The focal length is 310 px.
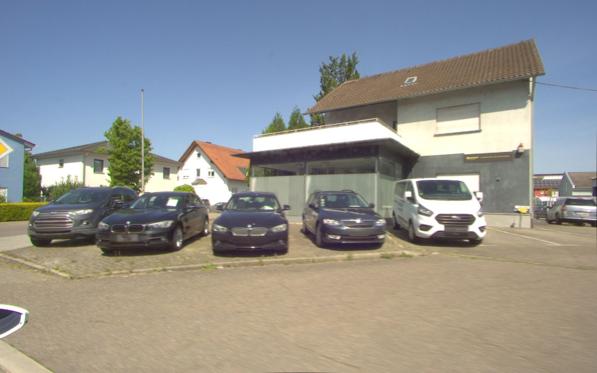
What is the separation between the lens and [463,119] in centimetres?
1515

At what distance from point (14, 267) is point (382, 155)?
1251 centimetres

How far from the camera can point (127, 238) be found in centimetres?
656

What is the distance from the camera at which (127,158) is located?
1607 cm

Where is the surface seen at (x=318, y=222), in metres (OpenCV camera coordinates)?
(0.52, 0.76, 8.16)

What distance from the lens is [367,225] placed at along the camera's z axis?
7371 mm

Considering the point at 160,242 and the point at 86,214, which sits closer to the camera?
the point at 160,242

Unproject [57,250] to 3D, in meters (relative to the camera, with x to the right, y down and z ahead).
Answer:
(-5.97, 1.38, 7.54)

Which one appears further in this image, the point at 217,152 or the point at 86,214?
the point at 217,152

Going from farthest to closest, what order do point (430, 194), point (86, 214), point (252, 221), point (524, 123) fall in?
1. point (524, 123)
2. point (430, 194)
3. point (86, 214)
4. point (252, 221)

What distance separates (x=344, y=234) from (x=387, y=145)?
704 cm

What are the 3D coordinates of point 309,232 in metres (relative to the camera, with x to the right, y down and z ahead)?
(0.38, 1.34, 10.46)

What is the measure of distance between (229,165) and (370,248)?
135 feet

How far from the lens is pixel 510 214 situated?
1388 centimetres

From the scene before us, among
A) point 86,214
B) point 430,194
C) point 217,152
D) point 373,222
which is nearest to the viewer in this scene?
point 373,222

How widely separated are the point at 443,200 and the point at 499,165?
753 centimetres

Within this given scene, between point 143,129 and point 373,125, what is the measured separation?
36.2 ft

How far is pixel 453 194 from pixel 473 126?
6.56 metres

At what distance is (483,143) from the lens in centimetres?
1454

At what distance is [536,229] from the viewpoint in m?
13.8

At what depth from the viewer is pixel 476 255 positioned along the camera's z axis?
7.50 meters

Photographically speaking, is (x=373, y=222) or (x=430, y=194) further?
(x=430, y=194)

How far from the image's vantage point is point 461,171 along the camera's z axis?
15040 millimetres
